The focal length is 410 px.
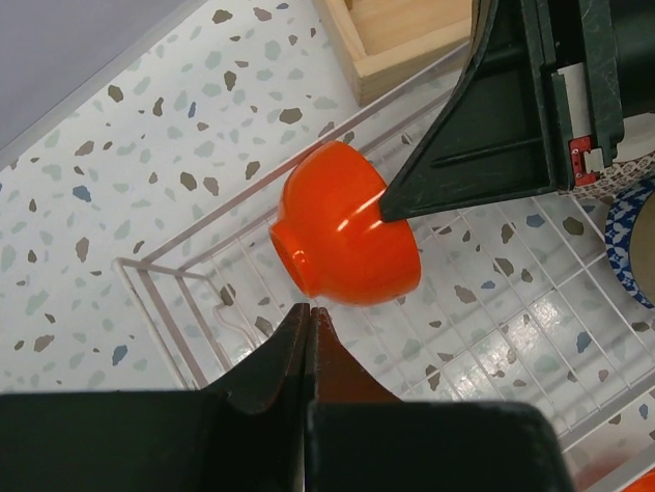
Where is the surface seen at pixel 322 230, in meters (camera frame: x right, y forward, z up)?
(-0.002, 0.208, 0.008)

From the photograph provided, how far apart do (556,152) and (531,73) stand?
3.4 cm

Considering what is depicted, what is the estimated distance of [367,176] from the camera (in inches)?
8.18

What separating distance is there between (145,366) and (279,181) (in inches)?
7.95

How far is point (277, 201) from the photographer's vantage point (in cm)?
36.8

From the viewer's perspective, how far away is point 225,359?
1.133 ft

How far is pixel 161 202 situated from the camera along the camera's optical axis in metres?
0.375

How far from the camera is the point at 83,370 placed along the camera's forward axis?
357 millimetres

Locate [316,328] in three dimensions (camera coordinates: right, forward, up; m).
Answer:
(-0.003, 0.119, -0.024)

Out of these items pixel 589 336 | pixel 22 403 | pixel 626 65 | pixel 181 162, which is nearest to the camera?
pixel 22 403

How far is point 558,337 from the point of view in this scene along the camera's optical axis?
0.333 meters

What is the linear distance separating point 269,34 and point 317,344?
372 mm

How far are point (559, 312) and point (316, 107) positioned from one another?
11.03 inches

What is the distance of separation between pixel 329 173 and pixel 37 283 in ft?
1.049

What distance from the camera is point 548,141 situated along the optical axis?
0.169 m

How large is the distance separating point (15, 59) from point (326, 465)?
462mm

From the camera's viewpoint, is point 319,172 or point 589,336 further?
point 589,336

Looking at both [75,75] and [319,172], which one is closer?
[319,172]

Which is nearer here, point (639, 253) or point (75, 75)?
point (639, 253)

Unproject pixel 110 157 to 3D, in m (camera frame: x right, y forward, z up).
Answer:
(-0.207, 0.385, 0.084)

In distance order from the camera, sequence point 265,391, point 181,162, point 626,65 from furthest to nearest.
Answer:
point 181,162 > point 626,65 > point 265,391

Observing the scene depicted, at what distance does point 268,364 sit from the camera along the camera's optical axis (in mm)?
91

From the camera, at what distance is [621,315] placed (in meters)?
0.330
